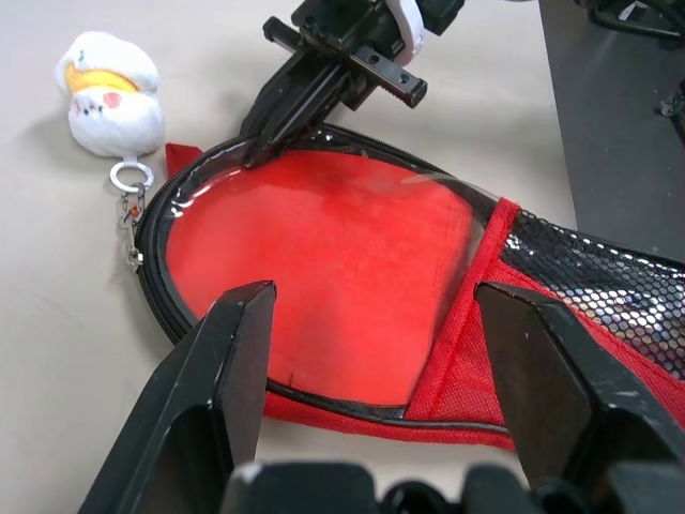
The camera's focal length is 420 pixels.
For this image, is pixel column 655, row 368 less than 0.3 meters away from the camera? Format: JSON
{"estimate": true}
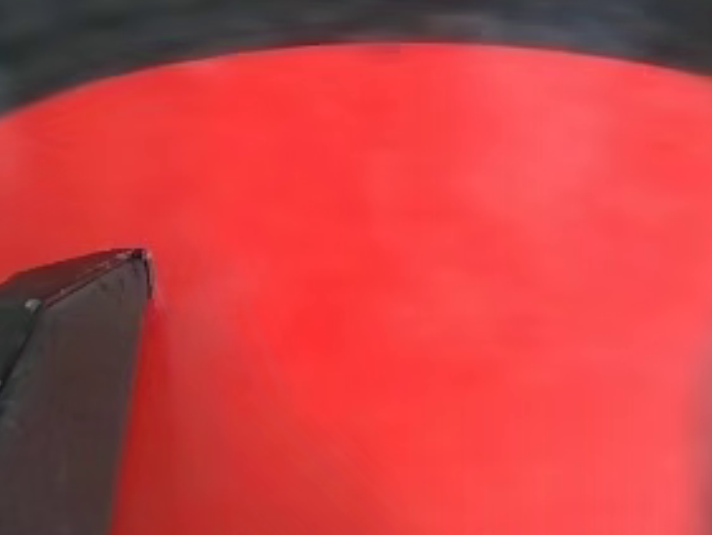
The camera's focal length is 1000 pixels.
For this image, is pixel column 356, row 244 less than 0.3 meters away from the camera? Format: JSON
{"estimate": true}
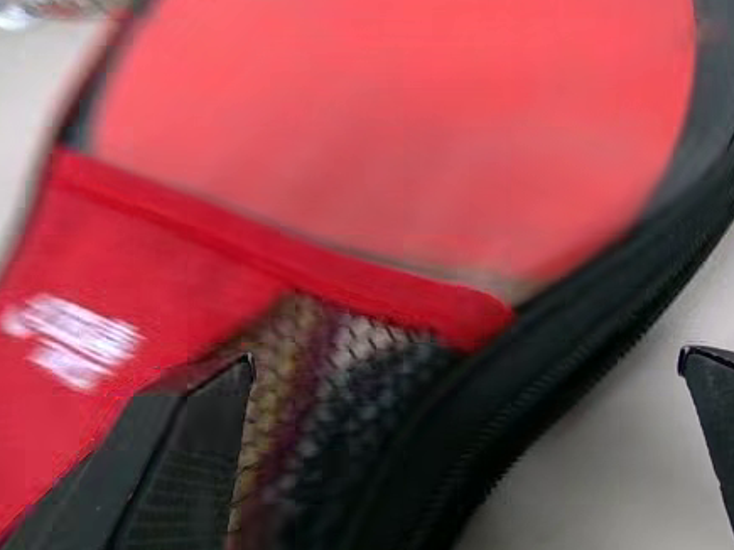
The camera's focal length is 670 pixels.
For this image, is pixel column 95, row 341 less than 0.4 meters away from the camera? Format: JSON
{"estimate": true}
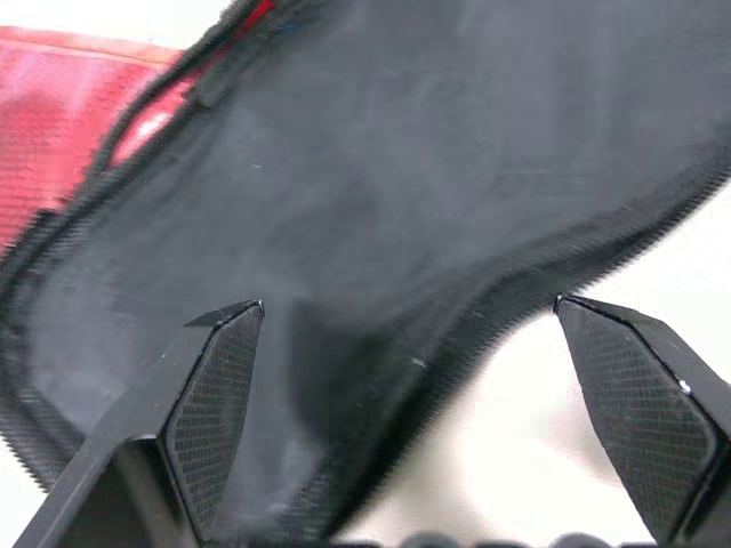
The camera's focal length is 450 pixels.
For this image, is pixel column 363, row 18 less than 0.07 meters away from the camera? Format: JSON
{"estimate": false}
